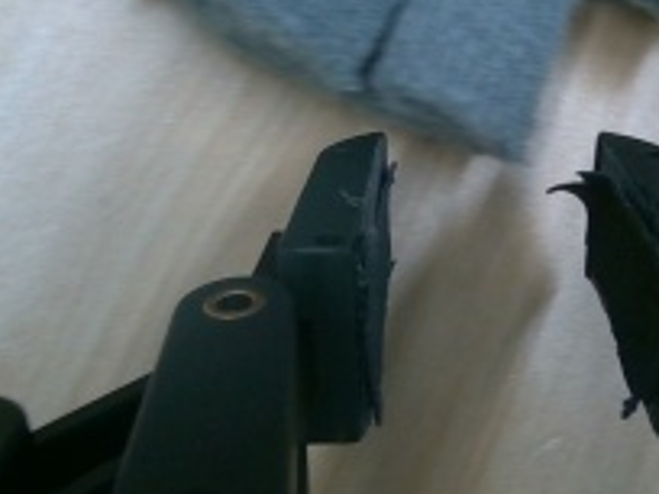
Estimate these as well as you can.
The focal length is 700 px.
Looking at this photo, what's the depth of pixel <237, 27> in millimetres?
110mm
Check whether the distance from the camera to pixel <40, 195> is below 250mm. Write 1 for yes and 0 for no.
1
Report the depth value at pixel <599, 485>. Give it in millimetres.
116mm
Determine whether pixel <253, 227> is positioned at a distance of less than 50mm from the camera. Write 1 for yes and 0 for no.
0
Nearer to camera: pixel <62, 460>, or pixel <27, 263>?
pixel <62, 460>
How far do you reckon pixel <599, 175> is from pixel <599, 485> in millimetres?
56mm
